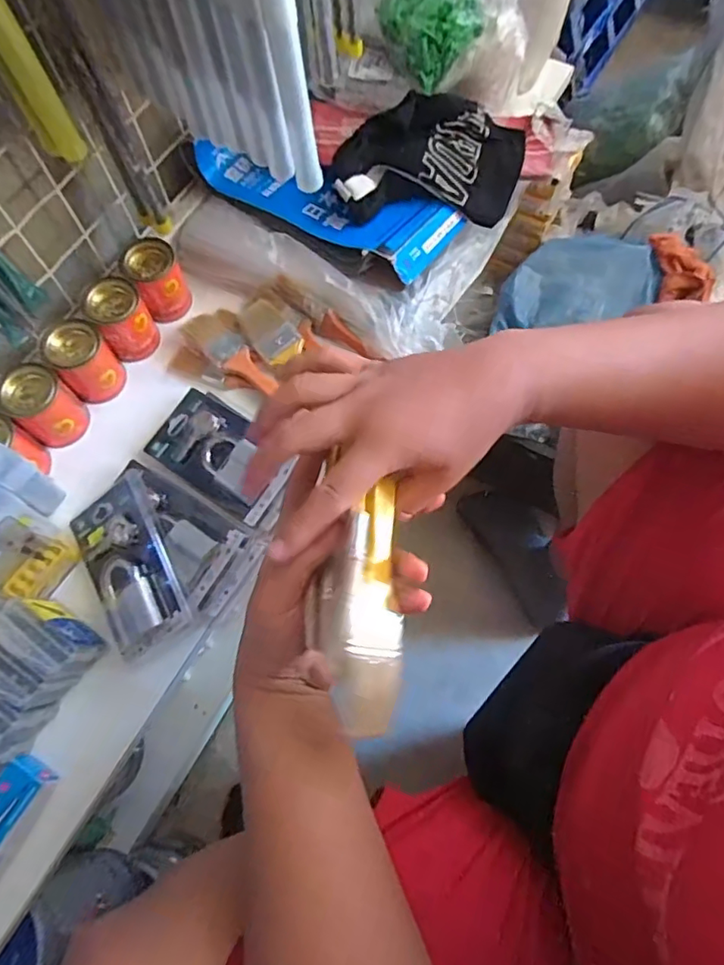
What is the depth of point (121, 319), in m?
0.521
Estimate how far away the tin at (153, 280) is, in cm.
56.5
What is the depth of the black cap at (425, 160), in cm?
57.1
